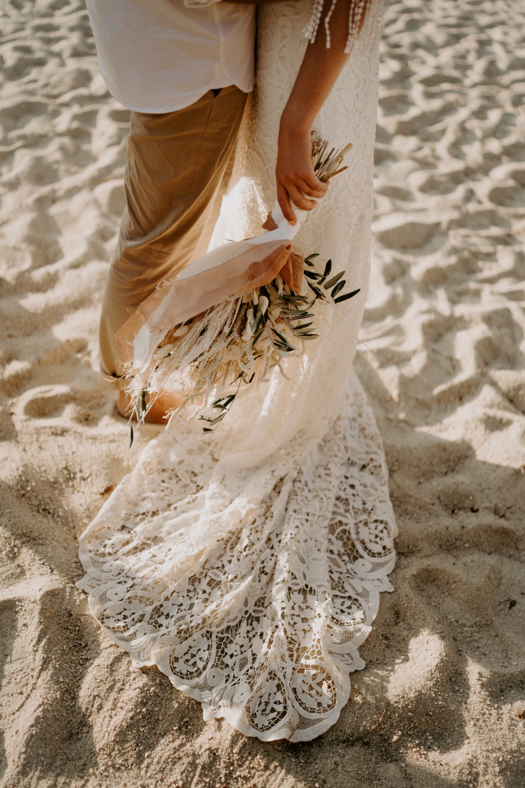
From the viewpoint of this photo, the beige trousers at pixel (169, 203) is 1.7 metres away.
